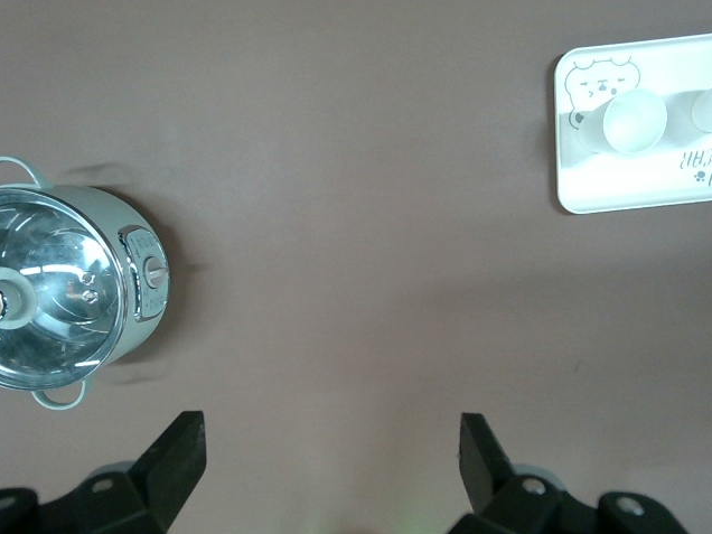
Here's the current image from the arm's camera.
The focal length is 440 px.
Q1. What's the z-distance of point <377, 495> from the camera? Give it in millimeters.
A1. 693

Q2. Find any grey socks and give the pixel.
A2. no grey socks visible

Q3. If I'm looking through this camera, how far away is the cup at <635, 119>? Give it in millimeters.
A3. 546

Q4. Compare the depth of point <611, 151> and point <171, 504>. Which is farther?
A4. point <611, 151>

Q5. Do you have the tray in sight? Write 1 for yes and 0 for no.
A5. 1

